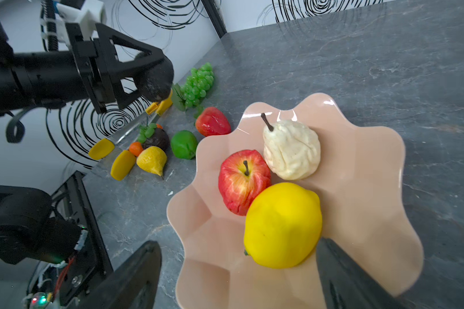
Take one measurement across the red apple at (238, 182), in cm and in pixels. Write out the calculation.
Physical span ~ 6.6 cm
Endpoints: (223, 201), (261, 155)
Apparent span = sqrt((261 - 223)**2 + (201 - 155)**2) = 60 px
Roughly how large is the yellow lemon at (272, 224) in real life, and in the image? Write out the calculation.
Physical span ~ 7.3 cm
Endpoints: (245, 222), (321, 228)
Apparent span = sqrt((321 - 245)**2 + (228 - 222)**2) = 76 px
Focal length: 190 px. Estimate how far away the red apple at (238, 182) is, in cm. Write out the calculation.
Depth = focal length * physical span / apparent span = 190 * 6.6 / 60 = 20.9 cm
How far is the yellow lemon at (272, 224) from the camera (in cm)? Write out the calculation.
Depth = focal length * physical span / apparent span = 190 * 7.3 / 76 = 18.2 cm
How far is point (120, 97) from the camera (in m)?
0.286
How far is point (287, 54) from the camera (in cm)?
48.0
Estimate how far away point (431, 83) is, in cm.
26.2
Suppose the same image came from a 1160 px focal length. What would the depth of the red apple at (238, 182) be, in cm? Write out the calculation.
Depth = focal length * physical span / apparent span = 1160 * 6.6 / 60 = 127.6 cm
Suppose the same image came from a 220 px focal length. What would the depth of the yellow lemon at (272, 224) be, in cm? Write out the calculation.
Depth = focal length * physical span / apparent span = 220 * 7.3 / 76 = 21.1 cm
